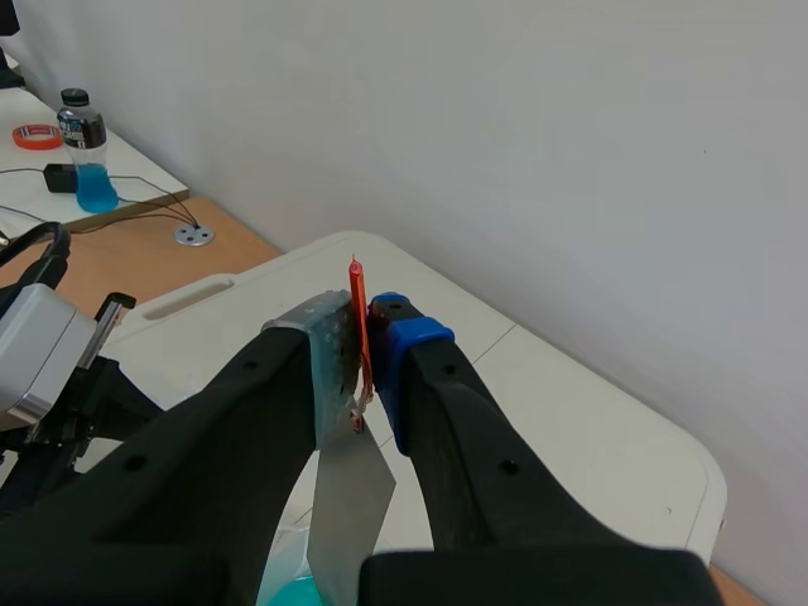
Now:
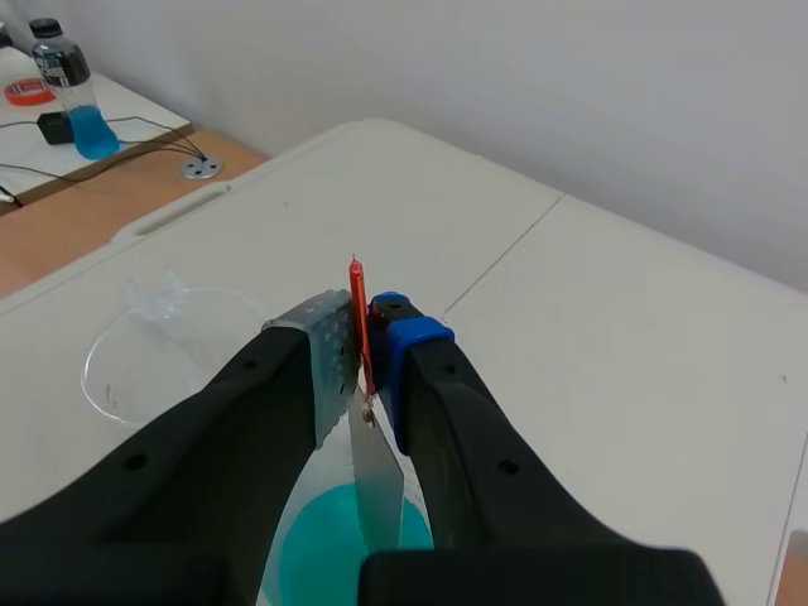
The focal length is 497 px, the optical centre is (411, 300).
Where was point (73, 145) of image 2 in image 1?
[74, 196]
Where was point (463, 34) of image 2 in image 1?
[449, 176]
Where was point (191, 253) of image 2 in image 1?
[195, 342]
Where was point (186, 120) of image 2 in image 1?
[183, 186]
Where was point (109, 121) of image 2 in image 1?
[111, 178]
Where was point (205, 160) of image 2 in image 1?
[197, 228]
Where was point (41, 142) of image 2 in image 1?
[42, 189]
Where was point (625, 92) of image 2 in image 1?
[573, 248]
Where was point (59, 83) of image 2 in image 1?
[76, 145]
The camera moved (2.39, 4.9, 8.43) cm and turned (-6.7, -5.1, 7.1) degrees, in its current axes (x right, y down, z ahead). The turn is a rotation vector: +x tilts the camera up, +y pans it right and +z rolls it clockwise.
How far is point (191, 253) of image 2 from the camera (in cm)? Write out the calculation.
Same point in image 1: (195, 342)
Lens distortion: small
Without the rotation = (195, 342) rotated by (6.7, 5.1, -7.1) degrees = (250, 306)
Disparity in x = 250 - 191 = 59 px
Pixels from centre = 250 - 411 = -161 px
Depth = (focal length · move right - pixels from centre · move ahead) / disparity = (497 · 2.39 - (-161) · 8.43) / 59 = (1187.83 - (-1357.23)) / 59 = 2545.06 / 59 = 43.1 cm
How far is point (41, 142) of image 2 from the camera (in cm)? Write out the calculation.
Same point in image 1: (42, 189)
Lens distortion: small
Without the rotation = (42, 189) rotated by (6.7, 5.1, -7.1) degrees = (84, 178)
Disparity in x = 84 - 41 = 43 px
Pixels from centre = 84 - 411 = -327 px
Depth = (focal length · move right - pixels from centre · move ahead) / disparity = (497 · 2.39 - (-327) · 8.43) / 43 = (1187.83 - (-2756.61)) / 43 = 3944.44 / 43 = 91.7 cm
